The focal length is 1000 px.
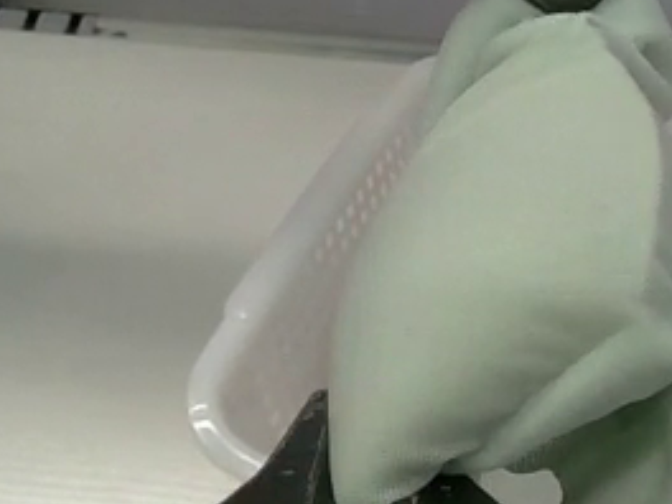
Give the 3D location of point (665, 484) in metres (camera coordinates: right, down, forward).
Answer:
(0.039, 0.027, 0.114)

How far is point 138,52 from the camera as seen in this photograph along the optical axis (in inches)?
26.30

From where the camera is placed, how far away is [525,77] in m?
0.121

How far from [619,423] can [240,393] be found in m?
0.301

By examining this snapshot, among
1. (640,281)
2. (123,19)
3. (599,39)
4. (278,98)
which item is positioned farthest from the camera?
(123,19)

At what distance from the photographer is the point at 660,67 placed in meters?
0.135

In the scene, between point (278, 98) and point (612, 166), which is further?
point (278, 98)

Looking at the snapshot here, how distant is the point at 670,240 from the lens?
0.105 metres

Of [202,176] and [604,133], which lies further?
[202,176]

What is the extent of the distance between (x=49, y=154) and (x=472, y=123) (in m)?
0.526

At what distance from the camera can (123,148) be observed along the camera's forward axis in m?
0.614

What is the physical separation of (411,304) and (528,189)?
18mm

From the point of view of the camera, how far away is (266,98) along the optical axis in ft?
2.119

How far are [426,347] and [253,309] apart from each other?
0.317 m

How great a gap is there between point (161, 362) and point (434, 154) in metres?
0.417

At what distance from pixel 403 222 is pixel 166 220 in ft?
1.553

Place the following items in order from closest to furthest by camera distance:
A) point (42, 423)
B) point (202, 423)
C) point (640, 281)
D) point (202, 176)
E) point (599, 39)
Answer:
point (640, 281) < point (599, 39) < point (202, 423) < point (42, 423) < point (202, 176)

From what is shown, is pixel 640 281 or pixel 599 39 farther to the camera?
pixel 599 39

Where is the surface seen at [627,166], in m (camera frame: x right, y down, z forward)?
(0.032, -0.009, 0.107)

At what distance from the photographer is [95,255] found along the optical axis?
56.4cm

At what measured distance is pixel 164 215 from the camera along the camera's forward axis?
22.98 inches

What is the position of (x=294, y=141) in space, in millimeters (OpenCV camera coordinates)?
(-25, -68, 624)

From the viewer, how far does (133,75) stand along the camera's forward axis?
655mm
